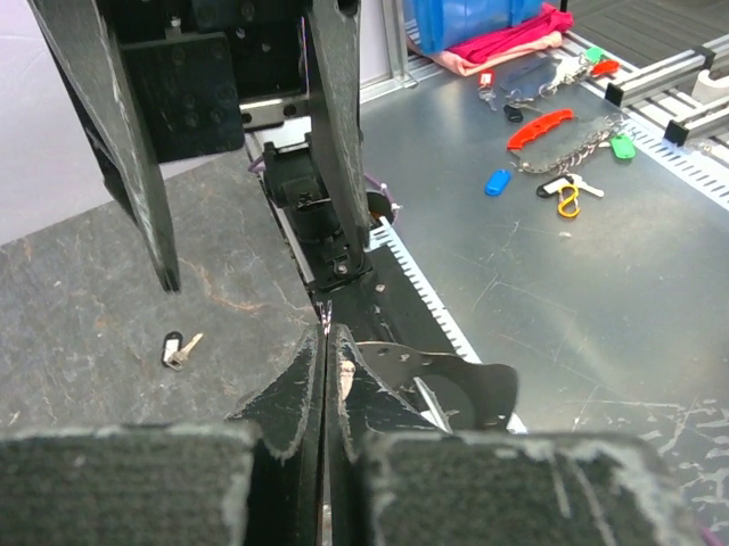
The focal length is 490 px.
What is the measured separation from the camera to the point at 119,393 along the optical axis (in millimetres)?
545

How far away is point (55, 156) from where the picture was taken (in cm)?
74.3

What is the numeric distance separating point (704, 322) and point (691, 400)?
89 mm

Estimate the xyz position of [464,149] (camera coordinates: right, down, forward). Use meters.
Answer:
(0.142, -0.178, 0.719)

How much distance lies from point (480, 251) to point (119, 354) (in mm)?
453

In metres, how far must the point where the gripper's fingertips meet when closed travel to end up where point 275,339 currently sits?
0.43

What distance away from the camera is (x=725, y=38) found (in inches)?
29.03

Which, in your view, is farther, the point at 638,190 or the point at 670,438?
the point at 638,190

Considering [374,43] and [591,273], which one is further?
[374,43]

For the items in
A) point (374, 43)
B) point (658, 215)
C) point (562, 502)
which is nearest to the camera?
point (562, 502)

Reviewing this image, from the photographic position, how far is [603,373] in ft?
1.56

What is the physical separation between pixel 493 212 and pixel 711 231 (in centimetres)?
23.0

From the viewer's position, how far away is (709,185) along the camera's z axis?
0.60 m

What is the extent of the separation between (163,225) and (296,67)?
9.5 cm

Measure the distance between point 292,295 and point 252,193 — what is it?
0.22m

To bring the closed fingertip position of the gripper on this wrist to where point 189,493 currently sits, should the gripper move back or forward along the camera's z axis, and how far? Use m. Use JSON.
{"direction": "back", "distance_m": 0.118}

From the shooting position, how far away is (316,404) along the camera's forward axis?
9.1cm

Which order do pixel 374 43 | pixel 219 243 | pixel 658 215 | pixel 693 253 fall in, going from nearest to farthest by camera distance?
pixel 693 253, pixel 658 215, pixel 219 243, pixel 374 43

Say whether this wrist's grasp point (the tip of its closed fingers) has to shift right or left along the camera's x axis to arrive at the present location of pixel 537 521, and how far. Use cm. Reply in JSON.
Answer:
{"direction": "right", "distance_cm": 2.2}

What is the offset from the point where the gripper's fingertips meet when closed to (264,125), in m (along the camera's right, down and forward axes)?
(-0.033, -0.084, 0.067)

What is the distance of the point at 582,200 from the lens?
618 mm

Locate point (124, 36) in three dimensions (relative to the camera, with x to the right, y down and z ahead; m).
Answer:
(-0.085, -0.084, 0.169)

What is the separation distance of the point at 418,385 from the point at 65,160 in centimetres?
65.8

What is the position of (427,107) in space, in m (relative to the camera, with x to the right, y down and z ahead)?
(0.101, -0.268, 0.802)

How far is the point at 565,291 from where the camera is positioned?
539 millimetres

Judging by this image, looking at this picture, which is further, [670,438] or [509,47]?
[509,47]

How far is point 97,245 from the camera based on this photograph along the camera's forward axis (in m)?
0.72
